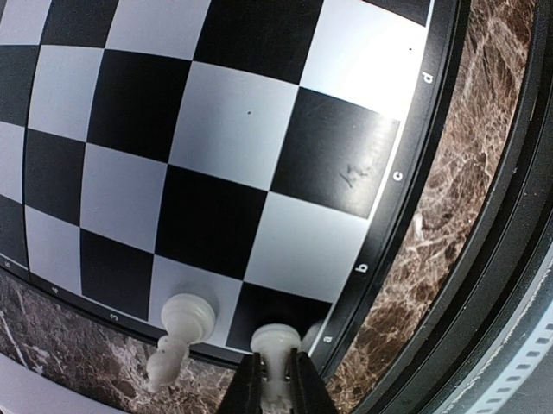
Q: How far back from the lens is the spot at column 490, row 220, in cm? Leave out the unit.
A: 10.2
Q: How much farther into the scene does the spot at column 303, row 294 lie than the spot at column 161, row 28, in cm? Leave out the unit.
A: 2.2
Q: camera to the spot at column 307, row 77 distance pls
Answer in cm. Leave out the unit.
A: 7.6
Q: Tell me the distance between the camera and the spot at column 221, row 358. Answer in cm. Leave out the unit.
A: 10.7
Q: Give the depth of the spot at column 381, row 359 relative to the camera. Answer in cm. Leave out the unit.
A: 12.4
